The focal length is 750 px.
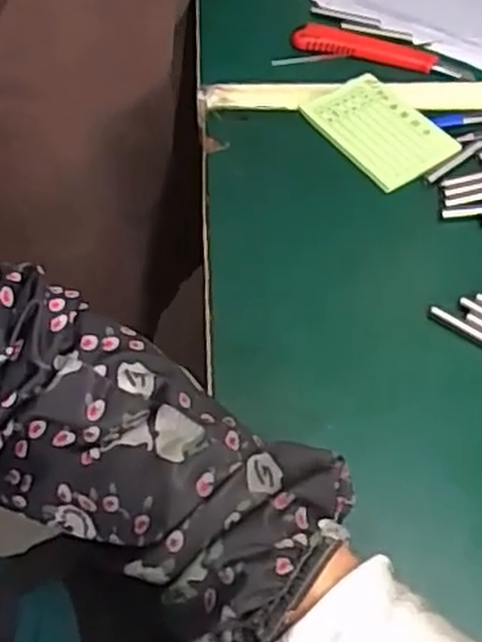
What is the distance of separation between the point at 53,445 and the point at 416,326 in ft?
0.69

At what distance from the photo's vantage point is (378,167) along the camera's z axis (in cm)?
48.9

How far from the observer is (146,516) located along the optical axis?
0.32 metres

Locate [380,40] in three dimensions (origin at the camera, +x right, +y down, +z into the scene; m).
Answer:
(0.110, -0.220, 0.565)

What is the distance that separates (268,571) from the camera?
0.29 metres

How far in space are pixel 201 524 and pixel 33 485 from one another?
8.0 centimetres

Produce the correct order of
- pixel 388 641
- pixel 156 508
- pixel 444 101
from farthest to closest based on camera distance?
pixel 444 101, pixel 156 508, pixel 388 641

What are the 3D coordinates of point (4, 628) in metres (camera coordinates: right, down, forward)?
(-0.134, 0.171, 0.459)

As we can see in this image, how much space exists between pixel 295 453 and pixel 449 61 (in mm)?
382

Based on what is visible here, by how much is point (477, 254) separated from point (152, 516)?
25.3 centimetres

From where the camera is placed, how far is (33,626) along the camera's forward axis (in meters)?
0.47

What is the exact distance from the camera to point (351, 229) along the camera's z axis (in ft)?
1.53

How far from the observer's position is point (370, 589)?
295 millimetres

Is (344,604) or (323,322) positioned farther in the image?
(323,322)

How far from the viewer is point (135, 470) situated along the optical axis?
313 mm

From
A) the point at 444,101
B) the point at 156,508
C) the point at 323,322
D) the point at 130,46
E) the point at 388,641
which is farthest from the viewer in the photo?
the point at 444,101

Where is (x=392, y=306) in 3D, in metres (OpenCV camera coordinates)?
(0.087, -0.009, 0.432)

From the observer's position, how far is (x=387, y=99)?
529mm

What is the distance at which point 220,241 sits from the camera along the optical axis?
460mm

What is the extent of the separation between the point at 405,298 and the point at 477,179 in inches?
4.60

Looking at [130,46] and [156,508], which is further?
[130,46]

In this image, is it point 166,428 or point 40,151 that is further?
point 40,151

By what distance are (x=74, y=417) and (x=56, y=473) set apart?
29 mm
